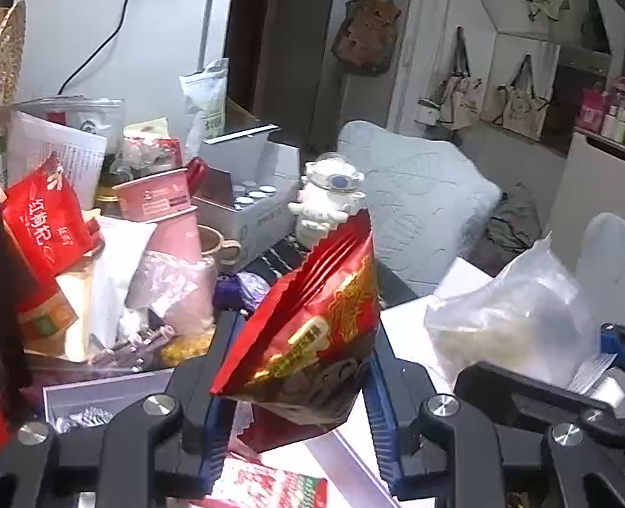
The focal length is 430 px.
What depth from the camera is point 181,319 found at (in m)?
0.400

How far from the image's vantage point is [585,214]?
1.507m

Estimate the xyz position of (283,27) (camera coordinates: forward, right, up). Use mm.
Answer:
(3290, -243, 1954)

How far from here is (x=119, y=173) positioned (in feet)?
1.697

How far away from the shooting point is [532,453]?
0.070 meters

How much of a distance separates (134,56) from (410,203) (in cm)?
66.4

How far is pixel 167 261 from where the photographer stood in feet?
1.310

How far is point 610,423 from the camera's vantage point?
9.1cm

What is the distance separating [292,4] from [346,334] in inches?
145.35

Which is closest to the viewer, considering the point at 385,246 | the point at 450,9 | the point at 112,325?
the point at 112,325

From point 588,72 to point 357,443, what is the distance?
2.645 meters

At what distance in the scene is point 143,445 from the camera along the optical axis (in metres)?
0.067

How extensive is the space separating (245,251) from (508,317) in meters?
0.529

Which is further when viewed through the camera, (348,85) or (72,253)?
(348,85)

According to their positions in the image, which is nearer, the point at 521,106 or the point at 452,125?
the point at 452,125

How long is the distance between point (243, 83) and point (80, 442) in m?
3.975

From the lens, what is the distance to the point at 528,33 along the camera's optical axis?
81.26 inches

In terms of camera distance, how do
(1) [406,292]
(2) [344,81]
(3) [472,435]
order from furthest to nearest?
(2) [344,81] → (1) [406,292] → (3) [472,435]

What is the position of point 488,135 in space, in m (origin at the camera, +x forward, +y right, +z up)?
(2.254, 1.036, 0.670)

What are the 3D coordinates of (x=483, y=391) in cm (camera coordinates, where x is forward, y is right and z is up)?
(12.3, 5.4, -4.5)

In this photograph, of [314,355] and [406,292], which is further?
[406,292]

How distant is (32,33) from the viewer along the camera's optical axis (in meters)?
0.666
